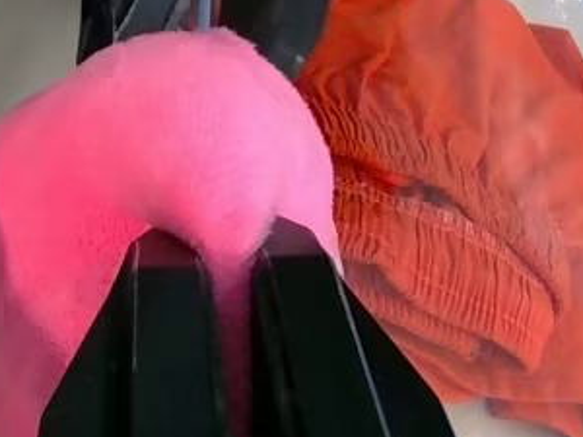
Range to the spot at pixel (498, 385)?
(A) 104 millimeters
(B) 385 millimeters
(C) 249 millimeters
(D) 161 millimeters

(C) 249 millimeters

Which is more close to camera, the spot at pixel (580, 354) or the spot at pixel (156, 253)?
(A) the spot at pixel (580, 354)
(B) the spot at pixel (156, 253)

(B) the spot at pixel (156, 253)

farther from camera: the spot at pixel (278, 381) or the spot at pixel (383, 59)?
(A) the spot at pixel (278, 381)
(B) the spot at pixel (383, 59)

(B) the spot at pixel (383, 59)

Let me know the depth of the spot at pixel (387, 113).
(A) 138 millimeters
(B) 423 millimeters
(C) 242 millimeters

(C) 242 millimeters

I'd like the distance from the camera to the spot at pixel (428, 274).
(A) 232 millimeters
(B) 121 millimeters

(A) 232 millimeters

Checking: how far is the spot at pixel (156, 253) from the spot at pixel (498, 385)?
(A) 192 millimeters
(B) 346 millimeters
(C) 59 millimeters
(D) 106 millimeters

(A) 192 millimeters

